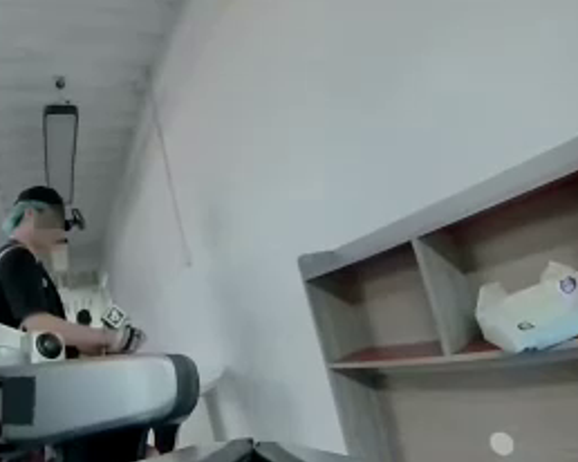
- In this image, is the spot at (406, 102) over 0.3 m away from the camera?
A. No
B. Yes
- B
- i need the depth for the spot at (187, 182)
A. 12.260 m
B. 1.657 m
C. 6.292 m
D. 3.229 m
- B
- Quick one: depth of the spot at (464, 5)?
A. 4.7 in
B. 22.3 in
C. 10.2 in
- B
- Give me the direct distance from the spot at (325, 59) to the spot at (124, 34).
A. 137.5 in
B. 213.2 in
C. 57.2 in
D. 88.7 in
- C
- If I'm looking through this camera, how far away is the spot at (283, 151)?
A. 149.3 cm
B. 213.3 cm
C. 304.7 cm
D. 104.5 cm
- D
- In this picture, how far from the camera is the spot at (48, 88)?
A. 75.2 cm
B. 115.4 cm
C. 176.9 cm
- C
